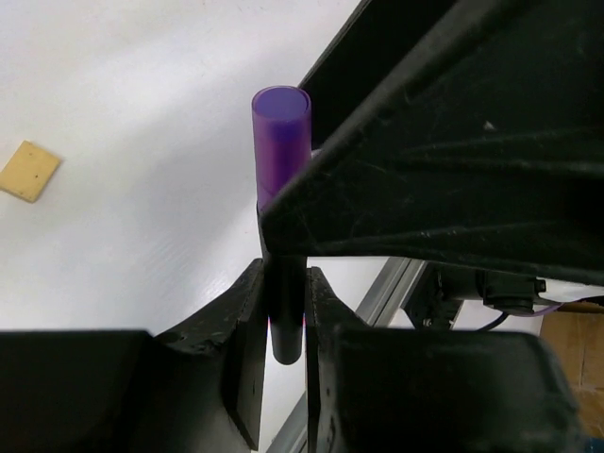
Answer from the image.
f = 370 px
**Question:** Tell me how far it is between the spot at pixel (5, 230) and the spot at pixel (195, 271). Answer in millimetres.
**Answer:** 127 mm

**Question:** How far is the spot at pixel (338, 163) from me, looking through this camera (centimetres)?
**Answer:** 7.2 cm

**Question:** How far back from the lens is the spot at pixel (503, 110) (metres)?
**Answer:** 0.061 m

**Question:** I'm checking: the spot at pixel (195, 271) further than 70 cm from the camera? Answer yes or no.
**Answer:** no

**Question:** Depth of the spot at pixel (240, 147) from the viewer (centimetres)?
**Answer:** 34.0 cm

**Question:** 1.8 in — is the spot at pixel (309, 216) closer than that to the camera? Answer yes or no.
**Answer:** no

